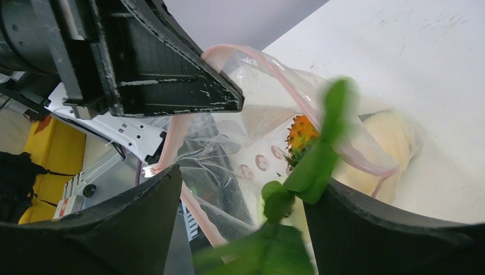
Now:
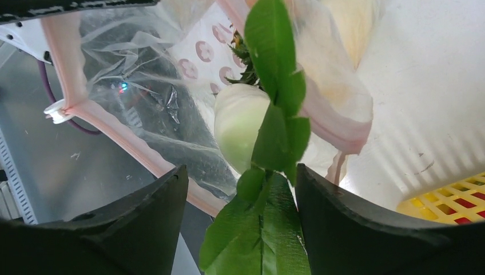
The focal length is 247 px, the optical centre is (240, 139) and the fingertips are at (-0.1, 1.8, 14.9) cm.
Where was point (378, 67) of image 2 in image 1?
[426, 186]
